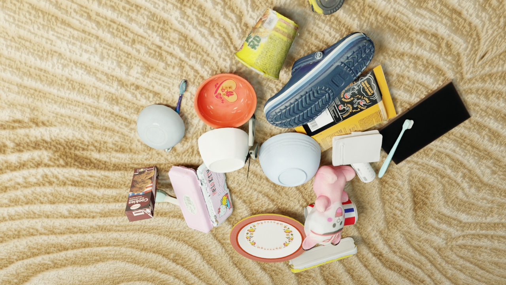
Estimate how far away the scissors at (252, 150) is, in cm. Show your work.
Opposite edges: (253, 114), (247, 179)
Actual size parallel to the image plane ≈ 14.2 cm
Size in the image = √((253 - 247)² + (179 - 114)²) = 65 px
Focal length ≈ 360 px
Depth = focal length · actual size / size in the image = 360 · 14.2 / 65 = 78.6 cm
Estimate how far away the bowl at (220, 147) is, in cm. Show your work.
Opposite edges: (198, 149), (248, 149)
Actual size parallel to the image plane ≈ 11.1 cm
Size in the image = 248 - 198 = 50 px
Depth = focal length · actual size / size in the image = 360 · 11.1 / 50 = 79.9 cm
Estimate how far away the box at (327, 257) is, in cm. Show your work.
Opposite edges: (288, 265), (355, 244)
Actual size parallel to the image plane ≈ 21.1 cm
Size in the image = √((355 - 288)² + (265 - 244)²) = 70 px
Depth = focal length · actual size / size in the image = 360 · 21.1 / 70 = 108.5 cm
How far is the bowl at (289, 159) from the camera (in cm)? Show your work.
Opposite edges: (258, 157), (320, 157)
Actual size parallel to the image plane ≈ 14.7 cm
Size in the image = 320 - 258 = 62 px
Depth = focal length · actual size / size in the image = 360 · 14.7 / 62 = 85.4 cm
